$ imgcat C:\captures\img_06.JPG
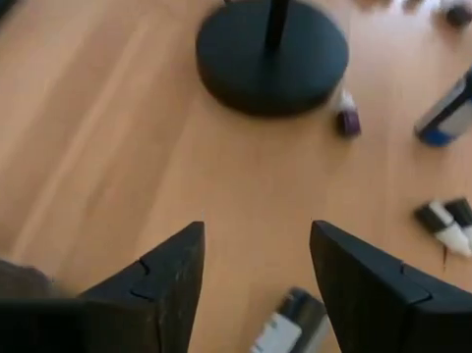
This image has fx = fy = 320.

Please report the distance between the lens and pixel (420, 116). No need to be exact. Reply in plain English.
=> I'd say 324 millimeters.
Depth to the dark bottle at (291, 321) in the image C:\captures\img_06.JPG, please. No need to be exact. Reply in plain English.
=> Approximately 202 millimeters.
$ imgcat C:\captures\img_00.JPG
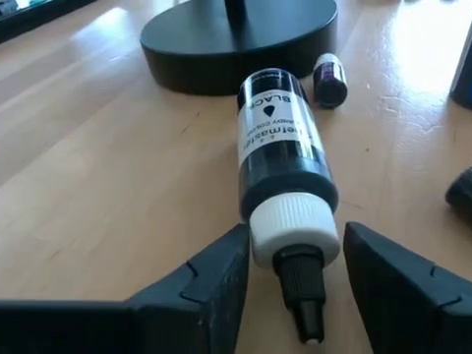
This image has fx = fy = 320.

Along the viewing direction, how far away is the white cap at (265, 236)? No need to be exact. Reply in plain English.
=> Around 88 millimeters.
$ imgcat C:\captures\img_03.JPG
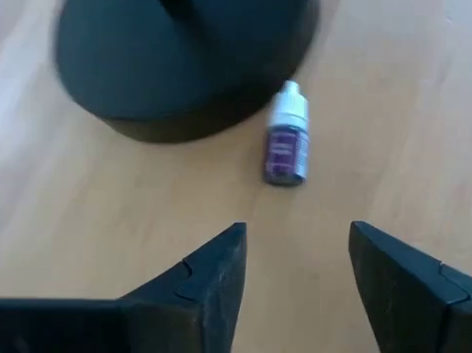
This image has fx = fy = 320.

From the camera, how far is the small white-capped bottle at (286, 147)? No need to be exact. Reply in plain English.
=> Close to 129 millimeters.
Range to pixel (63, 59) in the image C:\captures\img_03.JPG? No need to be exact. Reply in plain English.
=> About 175 millimeters.
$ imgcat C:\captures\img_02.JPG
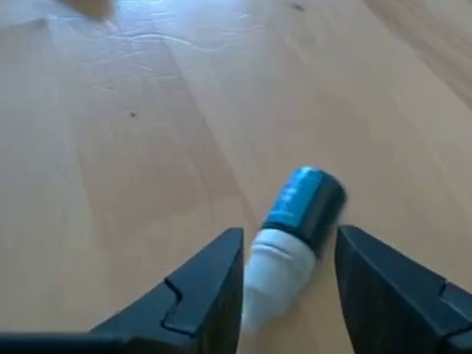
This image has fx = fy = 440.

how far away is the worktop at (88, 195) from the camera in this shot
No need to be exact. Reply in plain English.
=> Around 150 millimeters.
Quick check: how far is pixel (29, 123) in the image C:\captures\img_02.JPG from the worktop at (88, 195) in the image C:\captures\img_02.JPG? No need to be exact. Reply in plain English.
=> 47 millimeters
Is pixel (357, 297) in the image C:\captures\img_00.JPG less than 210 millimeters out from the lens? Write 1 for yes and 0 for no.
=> 1
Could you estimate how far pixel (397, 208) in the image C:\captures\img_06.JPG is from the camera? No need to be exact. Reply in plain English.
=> The depth is 279 millimeters.
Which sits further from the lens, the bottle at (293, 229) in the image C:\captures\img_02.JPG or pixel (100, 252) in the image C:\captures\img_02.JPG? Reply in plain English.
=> Probably pixel (100, 252) in the image C:\captures\img_02.JPG.
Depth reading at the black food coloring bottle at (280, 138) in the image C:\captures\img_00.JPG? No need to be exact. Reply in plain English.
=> It's about 109 millimeters away.
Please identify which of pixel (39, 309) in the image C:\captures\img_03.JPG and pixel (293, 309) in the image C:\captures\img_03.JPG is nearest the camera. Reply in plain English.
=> Pretty sure it's pixel (39, 309) in the image C:\captures\img_03.JPG.
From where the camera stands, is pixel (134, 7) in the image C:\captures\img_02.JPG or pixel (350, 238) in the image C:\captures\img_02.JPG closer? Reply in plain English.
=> Pixel (350, 238) in the image C:\captures\img_02.JPG sits closer.
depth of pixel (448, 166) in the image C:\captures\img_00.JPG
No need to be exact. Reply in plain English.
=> Its depth is about 134 millimeters.
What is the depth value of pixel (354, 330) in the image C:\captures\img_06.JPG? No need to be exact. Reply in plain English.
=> Depth: 77 millimeters.
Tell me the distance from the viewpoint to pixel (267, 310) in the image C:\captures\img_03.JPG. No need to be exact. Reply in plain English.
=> About 129 millimeters from the camera.
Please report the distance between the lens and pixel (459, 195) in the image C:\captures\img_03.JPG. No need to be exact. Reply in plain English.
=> Roughly 118 millimeters.
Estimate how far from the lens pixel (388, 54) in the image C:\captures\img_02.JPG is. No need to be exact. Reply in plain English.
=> About 183 millimeters from the camera.
